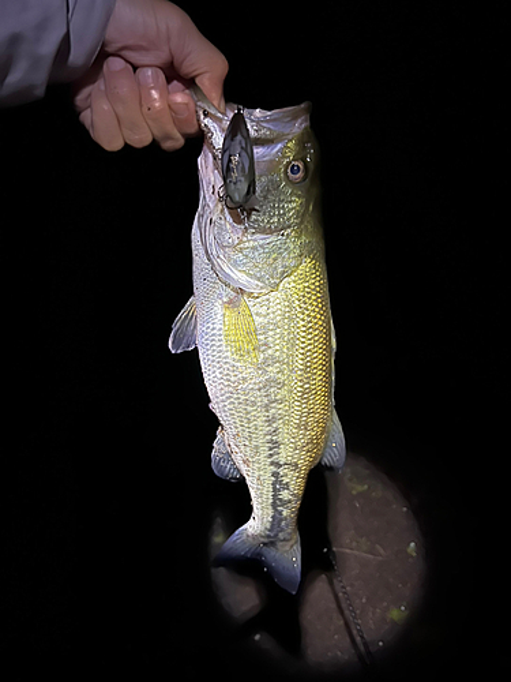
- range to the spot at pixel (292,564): 20.3 inches
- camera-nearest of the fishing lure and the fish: The fishing lure
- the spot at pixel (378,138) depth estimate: 26.0 inches
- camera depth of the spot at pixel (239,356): 17.6 inches
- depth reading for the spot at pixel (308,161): 16.8 inches
